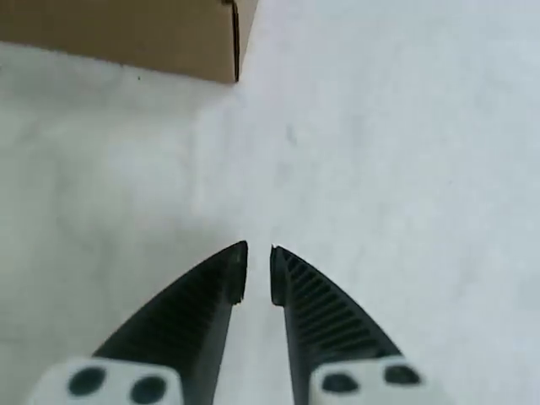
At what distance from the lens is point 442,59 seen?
0.217 metres

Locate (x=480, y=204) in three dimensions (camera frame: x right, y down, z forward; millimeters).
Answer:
(100, 1, 189)

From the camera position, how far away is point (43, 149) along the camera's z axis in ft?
0.590

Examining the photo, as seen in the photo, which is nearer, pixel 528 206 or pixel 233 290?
pixel 233 290

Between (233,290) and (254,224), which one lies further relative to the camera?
(254,224)

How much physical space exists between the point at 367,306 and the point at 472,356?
50 millimetres

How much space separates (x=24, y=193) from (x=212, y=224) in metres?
0.085

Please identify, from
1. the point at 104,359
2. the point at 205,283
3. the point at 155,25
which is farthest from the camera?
the point at 155,25

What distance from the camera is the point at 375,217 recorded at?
183 millimetres

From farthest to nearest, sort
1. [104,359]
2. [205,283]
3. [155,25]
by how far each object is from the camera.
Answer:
[155,25]
[205,283]
[104,359]

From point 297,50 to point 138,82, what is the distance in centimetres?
8.7

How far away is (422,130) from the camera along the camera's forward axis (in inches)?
7.90

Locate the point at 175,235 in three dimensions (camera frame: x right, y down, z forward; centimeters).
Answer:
(-4.7, 1.5, 17.2)

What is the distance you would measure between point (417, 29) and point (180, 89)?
141mm

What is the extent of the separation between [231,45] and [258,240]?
0.288ft

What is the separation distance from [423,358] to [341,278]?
0.157ft

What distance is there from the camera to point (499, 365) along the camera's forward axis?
16.6 cm

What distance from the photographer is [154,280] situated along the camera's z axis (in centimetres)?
16.5

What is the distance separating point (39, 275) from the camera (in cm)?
16.2

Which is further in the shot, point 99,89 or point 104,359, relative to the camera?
point 99,89

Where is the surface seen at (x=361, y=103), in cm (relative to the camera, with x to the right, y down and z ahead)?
(4.5, -5.3, 20.4)

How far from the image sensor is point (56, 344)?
0.154 m

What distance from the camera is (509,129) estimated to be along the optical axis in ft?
0.673
